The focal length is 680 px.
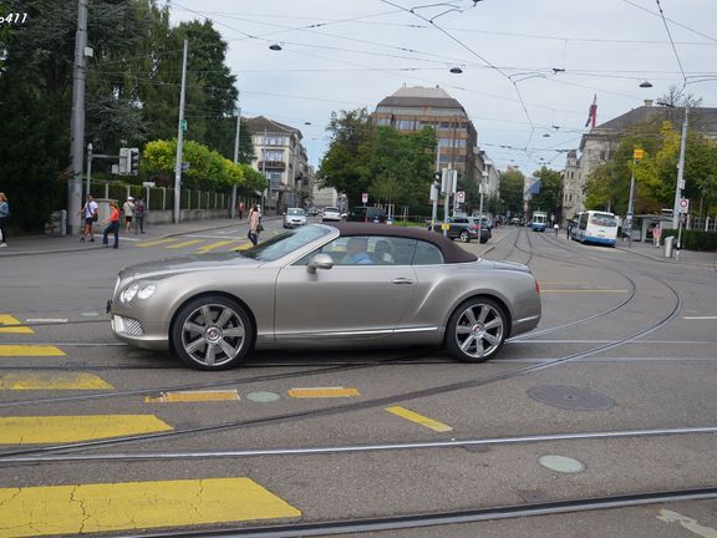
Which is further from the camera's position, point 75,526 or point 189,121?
point 189,121

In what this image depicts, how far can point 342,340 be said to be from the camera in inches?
279

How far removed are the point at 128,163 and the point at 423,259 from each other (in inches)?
928

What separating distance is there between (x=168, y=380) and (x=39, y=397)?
113 cm

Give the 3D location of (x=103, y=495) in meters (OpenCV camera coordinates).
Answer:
(-1.44, 1.28, 3.83)

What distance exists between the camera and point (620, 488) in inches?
172

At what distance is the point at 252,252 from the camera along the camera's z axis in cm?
761

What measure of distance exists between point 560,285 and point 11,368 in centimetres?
1364

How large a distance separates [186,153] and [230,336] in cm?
4295

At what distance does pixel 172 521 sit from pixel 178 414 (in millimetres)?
1843

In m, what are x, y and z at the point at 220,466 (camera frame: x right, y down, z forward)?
(-0.88, 1.26, 4.35)

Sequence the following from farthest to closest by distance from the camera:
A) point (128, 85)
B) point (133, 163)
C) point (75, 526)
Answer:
point (128, 85)
point (133, 163)
point (75, 526)

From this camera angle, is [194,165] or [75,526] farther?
[194,165]

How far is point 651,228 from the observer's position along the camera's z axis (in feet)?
216

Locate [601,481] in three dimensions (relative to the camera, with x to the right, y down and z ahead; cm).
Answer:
(158, 138, 448)

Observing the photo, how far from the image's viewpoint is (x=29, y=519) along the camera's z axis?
11.4 ft

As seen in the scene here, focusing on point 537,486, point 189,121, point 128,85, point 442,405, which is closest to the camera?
point 537,486

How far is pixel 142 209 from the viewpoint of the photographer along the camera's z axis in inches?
1283

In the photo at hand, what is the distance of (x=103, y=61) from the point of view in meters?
43.1

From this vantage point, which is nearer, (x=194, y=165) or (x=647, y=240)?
(x=194, y=165)

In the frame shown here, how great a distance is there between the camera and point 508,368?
7.64 meters

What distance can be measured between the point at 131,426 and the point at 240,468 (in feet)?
3.73

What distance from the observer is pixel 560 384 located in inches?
277
